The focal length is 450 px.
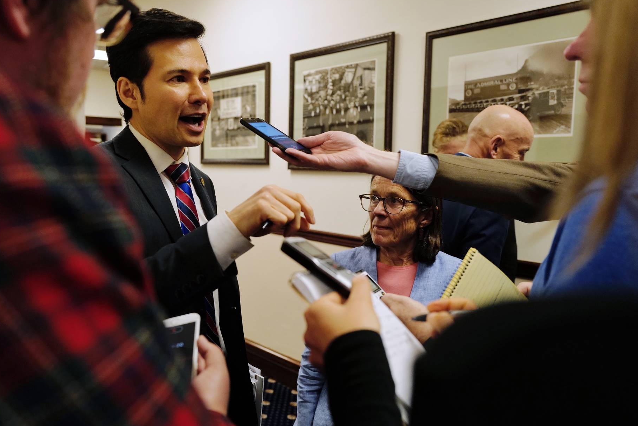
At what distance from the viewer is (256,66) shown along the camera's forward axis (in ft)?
12.3

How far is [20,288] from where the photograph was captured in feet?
1.28

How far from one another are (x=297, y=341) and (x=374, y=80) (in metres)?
2.08

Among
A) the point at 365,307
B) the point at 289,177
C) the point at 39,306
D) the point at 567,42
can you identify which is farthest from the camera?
the point at 289,177

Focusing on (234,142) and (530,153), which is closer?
(530,153)

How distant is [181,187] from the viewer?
1.69m

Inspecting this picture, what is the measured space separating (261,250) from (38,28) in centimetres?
341

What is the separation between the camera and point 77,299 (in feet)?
1.35

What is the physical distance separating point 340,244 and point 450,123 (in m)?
1.15

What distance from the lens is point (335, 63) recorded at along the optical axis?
3.22 metres

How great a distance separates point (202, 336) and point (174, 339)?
2.0 inches

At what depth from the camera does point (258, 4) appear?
377 centimetres

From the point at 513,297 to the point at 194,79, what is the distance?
140 centimetres

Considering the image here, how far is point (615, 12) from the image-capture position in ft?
2.06

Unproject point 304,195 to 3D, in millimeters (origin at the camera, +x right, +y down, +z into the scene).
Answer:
(-116, -136, 3537)

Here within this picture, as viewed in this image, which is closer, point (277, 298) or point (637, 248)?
point (637, 248)

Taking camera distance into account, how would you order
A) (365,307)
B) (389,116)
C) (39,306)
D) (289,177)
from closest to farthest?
(39,306)
(365,307)
(389,116)
(289,177)

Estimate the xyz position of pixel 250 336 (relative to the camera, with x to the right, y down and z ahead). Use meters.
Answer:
(-0.62, 1.11, 4.00)

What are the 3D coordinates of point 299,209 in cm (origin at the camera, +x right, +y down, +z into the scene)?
(-6, -1, 125)

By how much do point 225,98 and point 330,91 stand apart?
1.24 meters

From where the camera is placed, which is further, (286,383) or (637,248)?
(286,383)

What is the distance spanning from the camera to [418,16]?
2.82m

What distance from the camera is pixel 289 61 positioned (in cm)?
355
